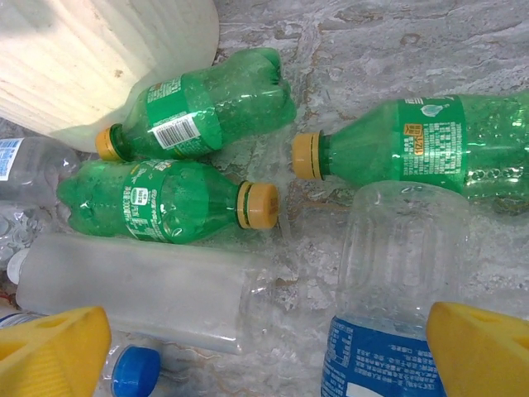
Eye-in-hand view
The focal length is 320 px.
What horizontal direction, left or right, takes the blue cap at (136, 370) to the green bottle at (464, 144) in this picture?
right
With the green bottle as the destination, does the white cap at (15, 262) travel closer to the camera or farther from the camera?
closer
In relation to the white cap at (15, 262), is the green bottle right or left in the image?
right
Assuming the blue cap at (136, 370) stays put, should the green bottle be carried down or up in the picture to reach it?
down
in the photo, does the blue cap at (136, 370) have to go down or up to get to the white cap at (15, 262)?
up
